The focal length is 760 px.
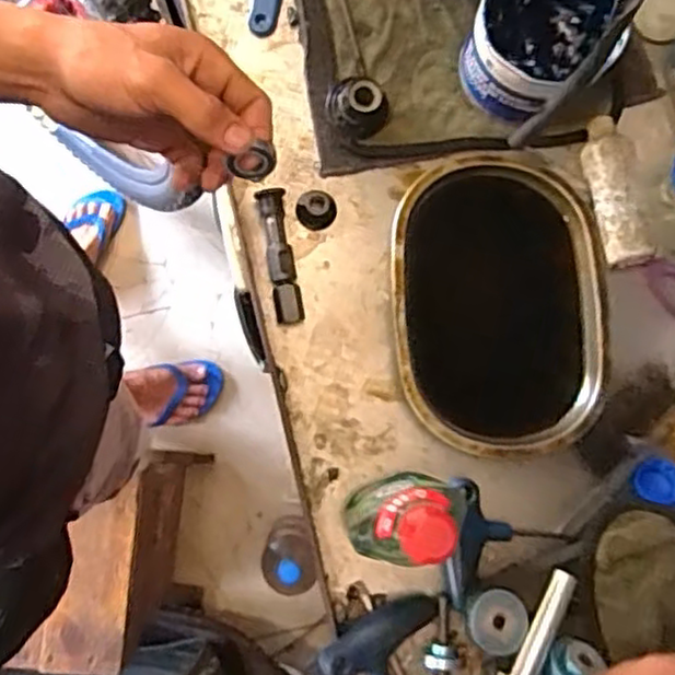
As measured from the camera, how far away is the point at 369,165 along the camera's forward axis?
0.605 metres

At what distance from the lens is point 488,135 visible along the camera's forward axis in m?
0.610

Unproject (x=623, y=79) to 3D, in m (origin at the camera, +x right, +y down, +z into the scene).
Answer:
(0.230, -0.210, 0.619)

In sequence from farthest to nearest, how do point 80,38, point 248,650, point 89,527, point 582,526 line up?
point 248,650 → point 89,527 → point 582,526 → point 80,38

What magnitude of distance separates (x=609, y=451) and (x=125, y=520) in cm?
64.4

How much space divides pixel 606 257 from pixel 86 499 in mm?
452

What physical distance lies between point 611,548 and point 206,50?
1.315 feet

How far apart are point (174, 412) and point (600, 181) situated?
965 millimetres

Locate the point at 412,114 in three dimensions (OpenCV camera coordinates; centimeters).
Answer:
(6.1, -18.2, 61.0)

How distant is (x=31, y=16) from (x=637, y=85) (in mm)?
471

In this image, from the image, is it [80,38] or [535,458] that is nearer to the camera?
[80,38]

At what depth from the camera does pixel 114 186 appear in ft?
4.533

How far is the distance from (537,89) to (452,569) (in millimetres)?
341

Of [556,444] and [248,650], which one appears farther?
[248,650]

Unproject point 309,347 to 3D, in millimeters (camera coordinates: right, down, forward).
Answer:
(-23, 6, 585)

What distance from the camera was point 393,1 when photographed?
610 millimetres

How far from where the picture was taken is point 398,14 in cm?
60.9

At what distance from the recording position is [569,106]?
63.4 cm

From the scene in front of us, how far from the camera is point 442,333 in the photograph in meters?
1.094

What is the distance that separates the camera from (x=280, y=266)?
0.575 m

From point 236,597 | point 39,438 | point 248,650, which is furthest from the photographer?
point 236,597

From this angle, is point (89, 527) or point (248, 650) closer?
point (89, 527)

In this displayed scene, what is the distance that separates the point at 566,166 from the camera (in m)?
0.623
